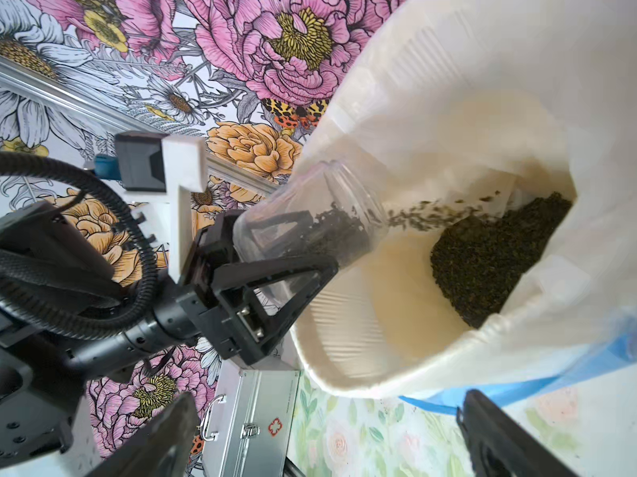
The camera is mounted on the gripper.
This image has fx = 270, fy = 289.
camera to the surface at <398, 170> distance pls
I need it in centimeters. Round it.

31

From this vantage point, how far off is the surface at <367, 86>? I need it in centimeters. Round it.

26

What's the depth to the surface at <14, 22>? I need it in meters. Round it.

0.49

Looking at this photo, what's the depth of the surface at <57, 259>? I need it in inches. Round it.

7

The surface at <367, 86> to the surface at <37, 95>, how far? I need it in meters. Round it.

0.73

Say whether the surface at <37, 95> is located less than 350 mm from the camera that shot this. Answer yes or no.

no

